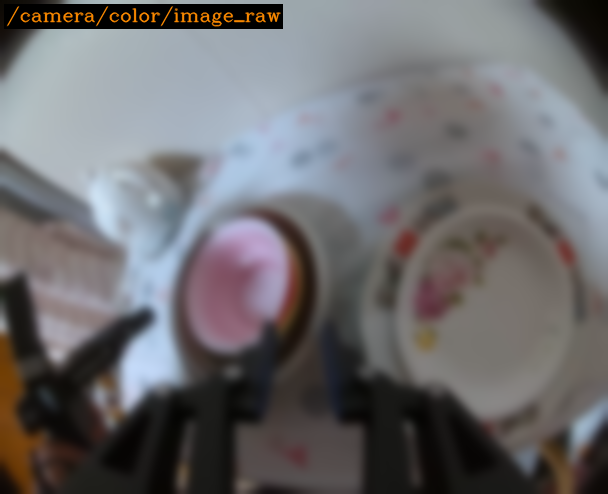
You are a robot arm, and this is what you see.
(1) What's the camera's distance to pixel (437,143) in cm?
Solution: 20
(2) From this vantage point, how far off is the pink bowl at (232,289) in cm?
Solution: 23
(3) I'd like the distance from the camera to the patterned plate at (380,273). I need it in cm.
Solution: 15
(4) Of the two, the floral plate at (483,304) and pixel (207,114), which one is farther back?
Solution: pixel (207,114)
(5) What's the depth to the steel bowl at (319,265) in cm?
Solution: 16
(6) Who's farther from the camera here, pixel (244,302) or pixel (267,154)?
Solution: pixel (267,154)
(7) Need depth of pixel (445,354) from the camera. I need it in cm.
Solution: 13
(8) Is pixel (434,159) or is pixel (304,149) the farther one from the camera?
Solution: pixel (304,149)
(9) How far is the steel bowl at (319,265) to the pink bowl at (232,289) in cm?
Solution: 11
